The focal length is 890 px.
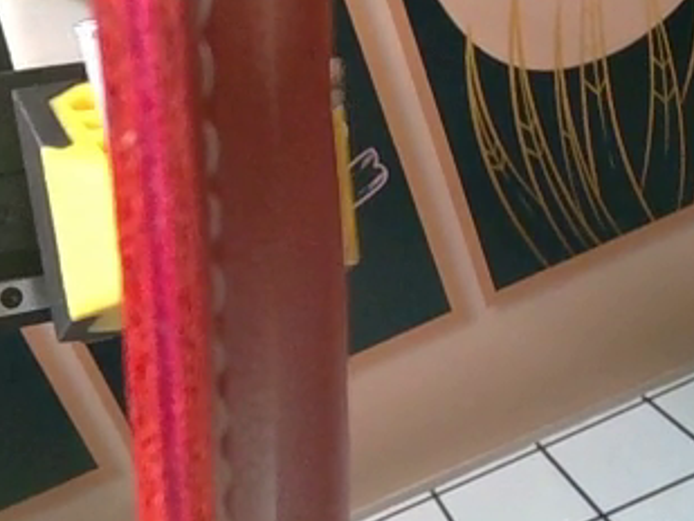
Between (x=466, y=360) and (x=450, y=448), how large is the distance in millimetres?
92

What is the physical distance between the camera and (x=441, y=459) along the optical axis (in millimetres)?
872

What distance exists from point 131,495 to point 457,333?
33.5 cm

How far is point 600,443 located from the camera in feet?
2.549

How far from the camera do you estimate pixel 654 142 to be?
2.705 feet

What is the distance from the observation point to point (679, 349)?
0.901 meters

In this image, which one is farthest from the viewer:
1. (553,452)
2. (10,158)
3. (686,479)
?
(553,452)

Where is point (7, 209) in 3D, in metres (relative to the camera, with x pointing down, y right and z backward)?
(-0.013, -0.085, -0.215)

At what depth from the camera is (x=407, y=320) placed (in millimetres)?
816

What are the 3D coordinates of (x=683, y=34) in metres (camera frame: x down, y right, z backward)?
(-0.187, 0.277, -0.797)

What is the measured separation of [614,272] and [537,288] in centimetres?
7.4

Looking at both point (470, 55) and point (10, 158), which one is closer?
point (10, 158)

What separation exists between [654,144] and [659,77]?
2.30 inches

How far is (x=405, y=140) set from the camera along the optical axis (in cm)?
76.0

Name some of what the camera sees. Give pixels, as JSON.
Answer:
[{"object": "red cover", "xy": [201, 313]}]

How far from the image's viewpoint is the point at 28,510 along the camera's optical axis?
0.774 m

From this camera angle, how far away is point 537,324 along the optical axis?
85.2 centimetres

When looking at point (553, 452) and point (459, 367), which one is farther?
point (459, 367)
